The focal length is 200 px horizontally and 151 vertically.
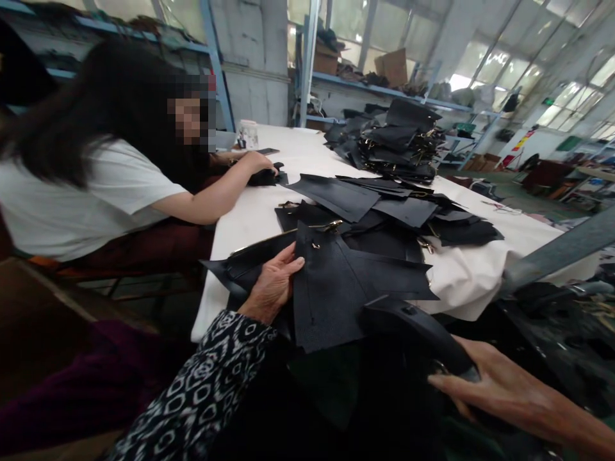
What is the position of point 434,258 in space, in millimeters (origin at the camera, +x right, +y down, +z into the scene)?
(324, 96, 457)

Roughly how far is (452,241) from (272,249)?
453 millimetres

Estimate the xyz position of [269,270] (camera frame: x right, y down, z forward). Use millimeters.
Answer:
(-56, 82, 322)

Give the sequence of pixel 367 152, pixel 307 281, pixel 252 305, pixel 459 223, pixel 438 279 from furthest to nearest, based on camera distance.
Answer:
1. pixel 367 152
2. pixel 459 223
3. pixel 438 279
4. pixel 307 281
5. pixel 252 305

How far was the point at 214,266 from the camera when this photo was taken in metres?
0.355

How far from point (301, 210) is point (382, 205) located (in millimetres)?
238

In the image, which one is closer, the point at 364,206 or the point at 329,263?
the point at 329,263

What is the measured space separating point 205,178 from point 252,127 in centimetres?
63.1

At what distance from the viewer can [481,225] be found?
1.691 feet

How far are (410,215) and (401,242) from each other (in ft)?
0.314

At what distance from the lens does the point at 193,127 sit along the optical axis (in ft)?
2.202

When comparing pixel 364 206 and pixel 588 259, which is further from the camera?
pixel 588 259

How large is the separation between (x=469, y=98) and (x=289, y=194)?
4682 millimetres

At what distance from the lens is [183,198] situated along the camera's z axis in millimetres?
559

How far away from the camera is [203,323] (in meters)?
0.327

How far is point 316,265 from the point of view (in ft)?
1.145

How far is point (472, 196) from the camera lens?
910 millimetres

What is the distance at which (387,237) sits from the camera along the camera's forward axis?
48.2 cm

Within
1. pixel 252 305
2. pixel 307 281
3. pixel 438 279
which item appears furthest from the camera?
pixel 438 279

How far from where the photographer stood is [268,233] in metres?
0.527

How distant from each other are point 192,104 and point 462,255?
956 millimetres

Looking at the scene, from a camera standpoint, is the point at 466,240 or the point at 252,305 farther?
the point at 466,240

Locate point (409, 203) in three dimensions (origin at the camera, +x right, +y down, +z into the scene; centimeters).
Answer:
(28.2, -9.9, 51.2)
